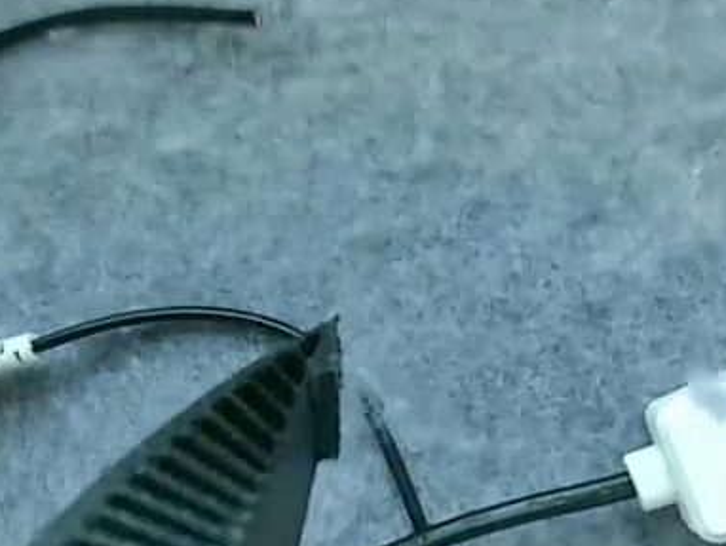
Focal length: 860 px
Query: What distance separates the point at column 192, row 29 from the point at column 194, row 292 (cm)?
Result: 6.5
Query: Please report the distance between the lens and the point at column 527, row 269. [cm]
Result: 19.2
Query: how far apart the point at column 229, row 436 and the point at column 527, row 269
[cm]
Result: 10.2
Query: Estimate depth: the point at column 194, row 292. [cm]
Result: 20.7
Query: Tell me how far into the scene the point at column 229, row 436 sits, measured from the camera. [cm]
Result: 10.7
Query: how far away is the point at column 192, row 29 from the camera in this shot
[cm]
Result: 21.2
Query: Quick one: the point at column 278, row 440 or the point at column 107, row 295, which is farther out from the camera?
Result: point at column 107, row 295
